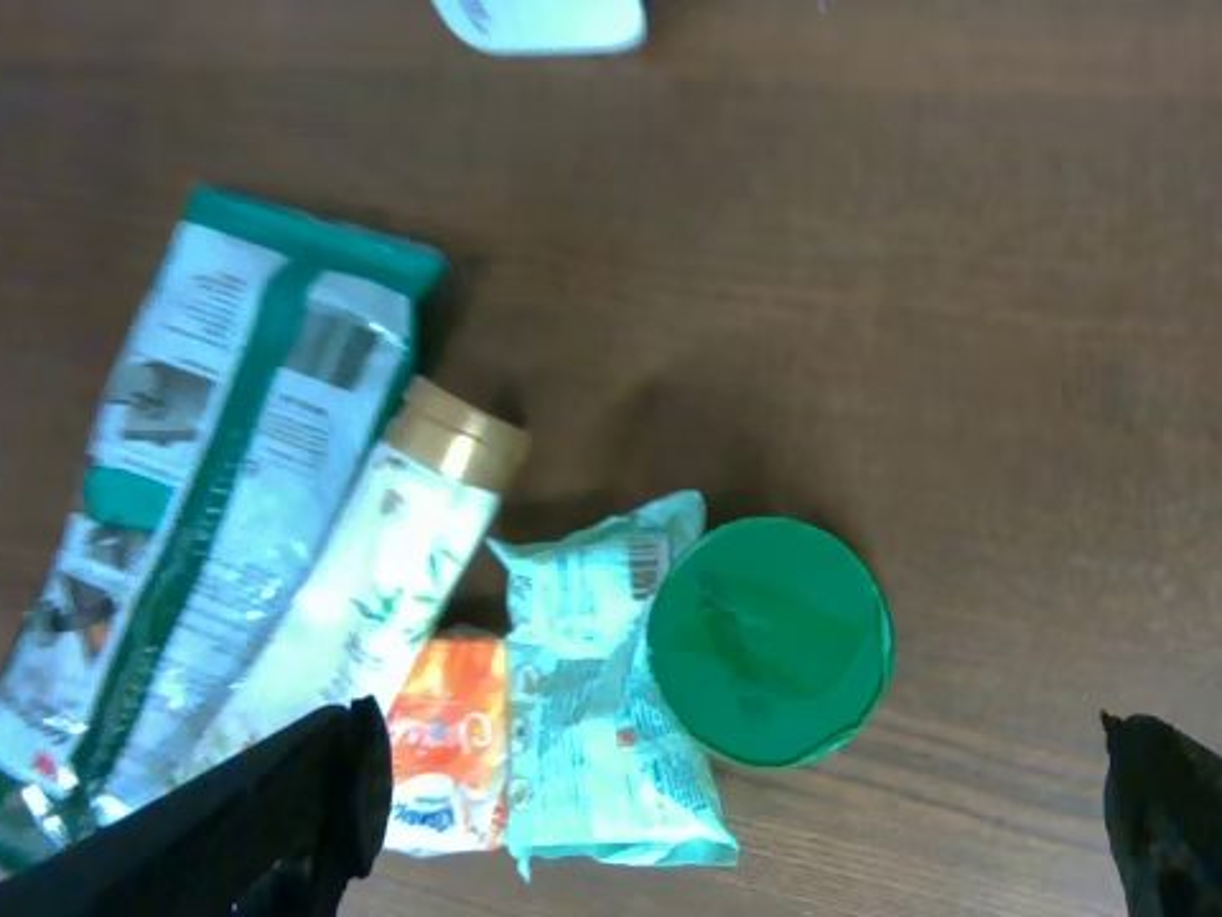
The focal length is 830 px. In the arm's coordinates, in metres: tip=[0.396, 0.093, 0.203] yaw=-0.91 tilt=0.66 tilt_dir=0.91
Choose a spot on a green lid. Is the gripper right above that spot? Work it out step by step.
Green lid: at (767, 632)
Spot straight below the gripper: (820, 689)
Error right in the image: about -0.013 m
Error up in the image: about 0.014 m
Image right, in the arm's axes = (cos(yaw), sin(yaw)) = (cos(-0.91), sin(-0.91)) = (0.614, -0.790)
Image up, in the arm's axes = (-sin(yaw), cos(yaw)) = (0.790, 0.614)
Move = error right * image right + error up * image up = -0.013 * (0.614, -0.790) + 0.014 * (0.790, 0.614) = (0.003, 0.019) m
New position = tip + move = (0.396, 0.093) + (0.003, 0.019) = (0.399, 0.112) m
Distance to move = sqrt(0.003^2 + 0.019^2) = 0.019 m
Lined up (within 0.02 m)? 0.019 < 0.02, so yes
